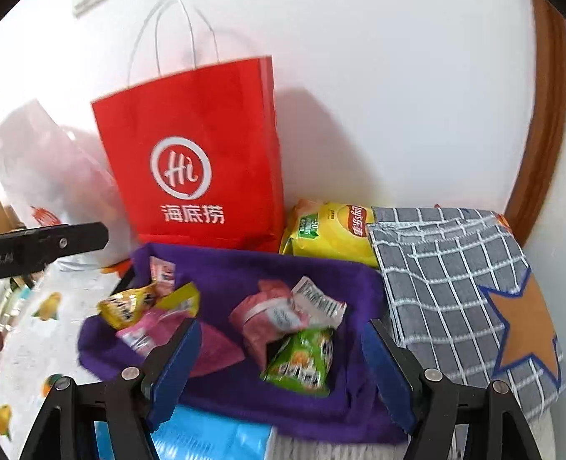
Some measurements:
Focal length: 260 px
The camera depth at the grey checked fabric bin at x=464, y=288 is 27.1 centimetres.
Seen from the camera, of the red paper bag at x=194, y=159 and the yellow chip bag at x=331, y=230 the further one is the yellow chip bag.
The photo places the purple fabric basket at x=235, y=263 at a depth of 34.2 centimetres.
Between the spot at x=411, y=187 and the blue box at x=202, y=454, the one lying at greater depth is the spot at x=411, y=187.
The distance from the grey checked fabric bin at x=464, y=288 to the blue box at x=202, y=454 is 34.6 centimetres.
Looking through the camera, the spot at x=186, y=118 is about 24.3 centimetres away.
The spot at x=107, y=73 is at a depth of 30.5 centimetres.
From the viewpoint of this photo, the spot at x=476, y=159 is 34.5 centimetres away.
